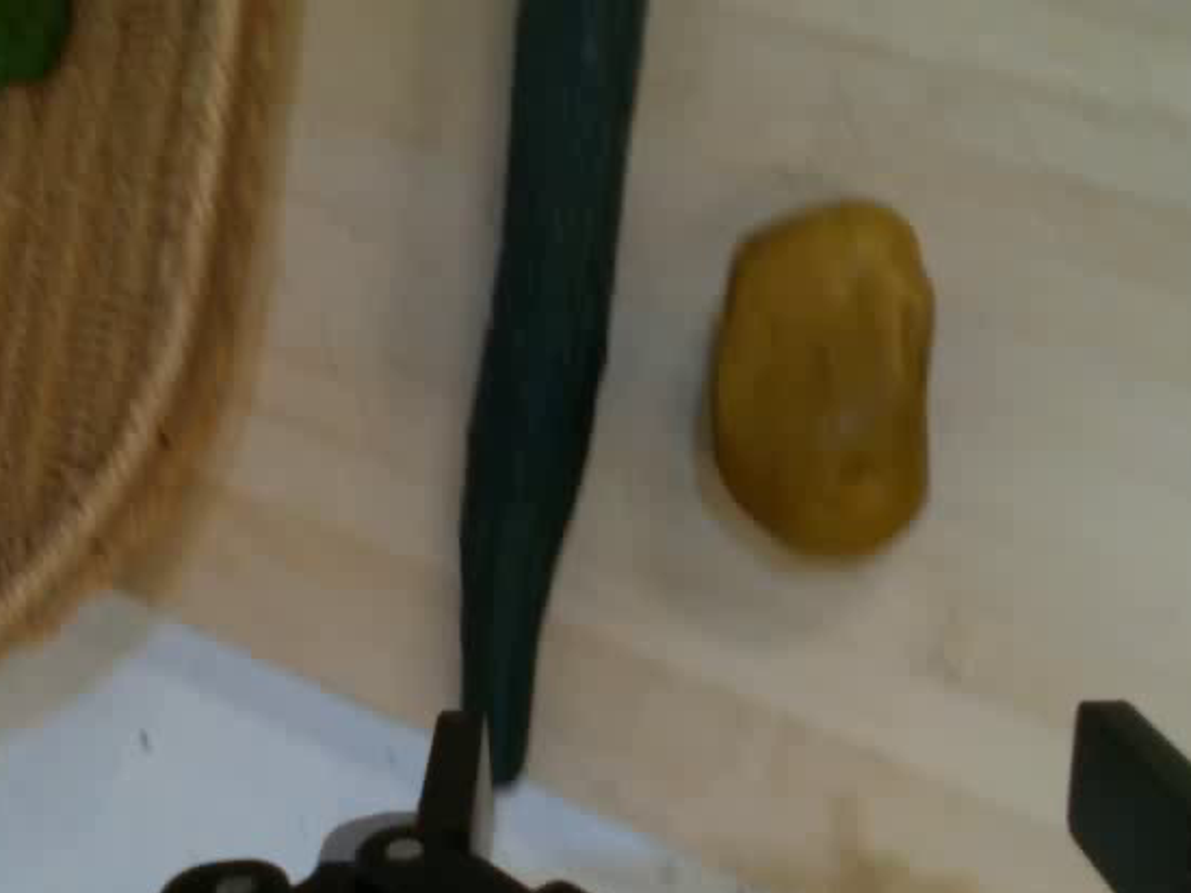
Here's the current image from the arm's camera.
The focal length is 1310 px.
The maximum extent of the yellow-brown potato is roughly nine centimetres.
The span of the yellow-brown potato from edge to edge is five centimetres.
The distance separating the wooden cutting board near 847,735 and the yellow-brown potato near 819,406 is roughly nine centimetres.
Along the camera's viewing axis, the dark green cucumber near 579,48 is thirty-eight centimetres out.
